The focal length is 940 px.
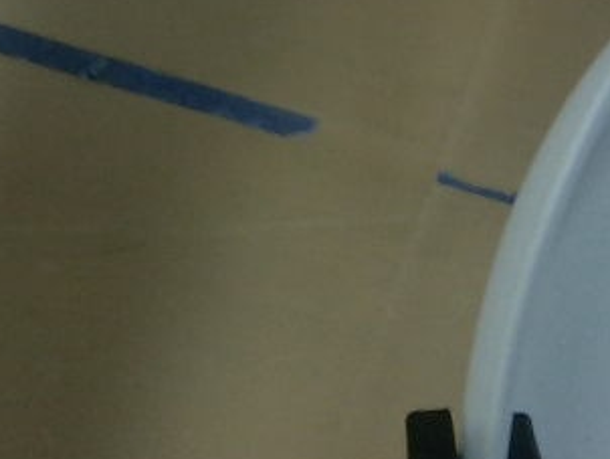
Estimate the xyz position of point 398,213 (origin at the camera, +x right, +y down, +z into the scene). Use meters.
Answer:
(0.035, -0.006, 0.351)

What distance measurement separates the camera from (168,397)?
1.163 ft

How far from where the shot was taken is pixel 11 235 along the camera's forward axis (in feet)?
1.090

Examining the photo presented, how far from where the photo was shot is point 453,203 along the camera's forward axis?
13.90 inches

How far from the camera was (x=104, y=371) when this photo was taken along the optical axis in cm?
34.9

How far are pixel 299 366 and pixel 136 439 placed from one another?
6.4 cm

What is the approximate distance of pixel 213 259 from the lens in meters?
0.344

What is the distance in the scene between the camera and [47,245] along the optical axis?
33.5 centimetres

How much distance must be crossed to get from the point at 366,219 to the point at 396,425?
8.3cm

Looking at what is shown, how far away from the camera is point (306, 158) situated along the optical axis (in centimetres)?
34.1

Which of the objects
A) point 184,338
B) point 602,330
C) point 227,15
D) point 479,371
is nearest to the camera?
point 479,371

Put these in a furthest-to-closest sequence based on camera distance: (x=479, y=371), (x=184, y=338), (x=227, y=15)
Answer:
(x=184, y=338), (x=227, y=15), (x=479, y=371)

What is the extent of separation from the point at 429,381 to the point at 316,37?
140mm

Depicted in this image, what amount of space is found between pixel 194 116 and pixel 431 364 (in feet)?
0.433

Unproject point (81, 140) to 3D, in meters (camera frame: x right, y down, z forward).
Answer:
(-0.076, -0.031, 0.328)

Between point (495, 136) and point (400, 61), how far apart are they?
4.7 cm

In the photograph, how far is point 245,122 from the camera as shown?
1.097ft

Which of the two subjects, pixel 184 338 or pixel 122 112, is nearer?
pixel 122 112

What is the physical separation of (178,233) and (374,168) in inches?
2.92

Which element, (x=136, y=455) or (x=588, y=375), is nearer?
(x=588, y=375)

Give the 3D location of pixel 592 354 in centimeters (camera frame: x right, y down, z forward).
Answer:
(5.6, 2.4, 18.1)

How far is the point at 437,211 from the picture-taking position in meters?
0.353

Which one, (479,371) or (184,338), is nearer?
(479,371)
